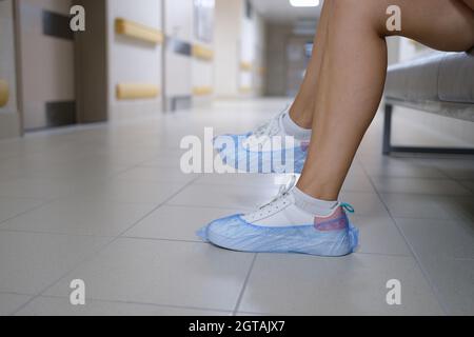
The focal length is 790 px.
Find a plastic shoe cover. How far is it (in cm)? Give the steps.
Pixel: (285, 238)
Opposite edges: (199, 236), (357, 236)
Span in the image = 357 - 199 = 158 px
Real span: about 27.9 cm
Depth = focal length * real span / span in the image = 790 * 27.9 / 158 = 139.5 cm
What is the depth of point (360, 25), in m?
1.325
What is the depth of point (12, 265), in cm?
132.6
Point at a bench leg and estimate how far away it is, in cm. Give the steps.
Pixel: (388, 130)
Opposite edges: (387, 155), (388, 103)
Span in the image = sqrt((388 - 387)^2 + (155 - 103)^2) = 52 px
Real span: about 17.5 cm
Depth = focal length * real span / span in the image = 790 * 17.5 / 52 = 265.9 cm
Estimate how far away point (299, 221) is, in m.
1.384
